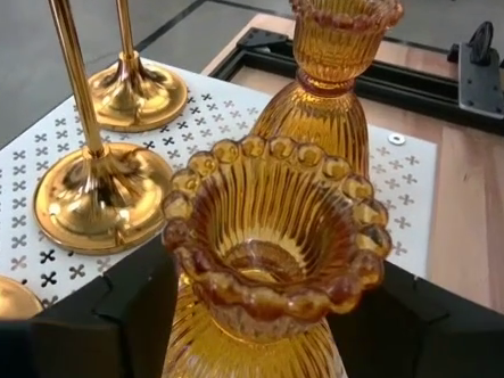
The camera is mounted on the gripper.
<question>what in-plane offset gets the end effector aligned with the squat holder at pixel (273,245) in the wrist cam view
Measure in m. No need to be exact.</question>
<answer>right 0.00 m, up 0.01 m</answer>
